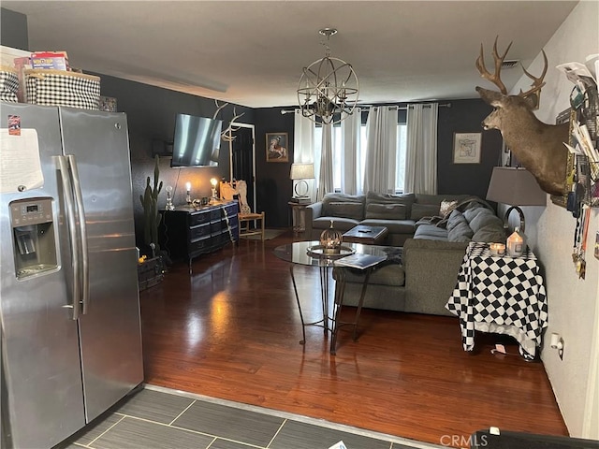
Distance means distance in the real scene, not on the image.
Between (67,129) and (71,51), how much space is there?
1.92 m

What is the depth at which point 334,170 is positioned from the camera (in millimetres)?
8219

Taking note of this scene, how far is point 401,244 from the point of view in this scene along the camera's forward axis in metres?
6.79

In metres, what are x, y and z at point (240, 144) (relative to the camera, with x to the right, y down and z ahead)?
(-1.11, -1.50, 8.26)

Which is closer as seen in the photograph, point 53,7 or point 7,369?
point 7,369

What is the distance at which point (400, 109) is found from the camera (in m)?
7.66

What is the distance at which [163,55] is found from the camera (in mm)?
3830

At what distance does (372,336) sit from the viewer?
3.64 meters

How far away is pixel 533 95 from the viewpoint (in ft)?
10.2

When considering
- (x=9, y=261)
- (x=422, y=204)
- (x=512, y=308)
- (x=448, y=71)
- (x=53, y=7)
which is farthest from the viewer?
(x=422, y=204)

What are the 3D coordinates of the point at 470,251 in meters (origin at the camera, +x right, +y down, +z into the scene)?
(1.35, 0.21, 3.49)

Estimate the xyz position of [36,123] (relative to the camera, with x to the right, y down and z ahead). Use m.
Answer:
(-1.21, -0.47, 2.03)

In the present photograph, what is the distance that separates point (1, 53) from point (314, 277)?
380cm

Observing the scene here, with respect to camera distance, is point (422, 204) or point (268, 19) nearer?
point (268, 19)

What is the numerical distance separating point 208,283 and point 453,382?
3.06 metres

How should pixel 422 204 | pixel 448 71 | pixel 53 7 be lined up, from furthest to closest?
pixel 422 204
pixel 448 71
pixel 53 7

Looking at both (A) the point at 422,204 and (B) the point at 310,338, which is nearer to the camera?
(B) the point at 310,338

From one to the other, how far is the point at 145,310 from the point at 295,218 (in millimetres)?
4172

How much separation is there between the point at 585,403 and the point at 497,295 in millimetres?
1223

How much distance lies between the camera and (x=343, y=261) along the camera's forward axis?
3.30 meters

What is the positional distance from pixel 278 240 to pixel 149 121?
2880 millimetres

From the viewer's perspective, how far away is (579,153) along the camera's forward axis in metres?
2.10

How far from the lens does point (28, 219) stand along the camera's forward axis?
2006 mm
